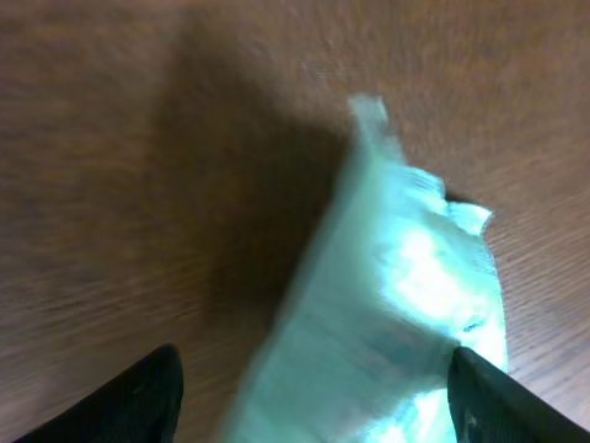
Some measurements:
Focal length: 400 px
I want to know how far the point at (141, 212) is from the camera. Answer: 103 mm
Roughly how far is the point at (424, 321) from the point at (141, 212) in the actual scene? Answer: 77 mm
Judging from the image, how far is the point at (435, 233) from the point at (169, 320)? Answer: 76 mm
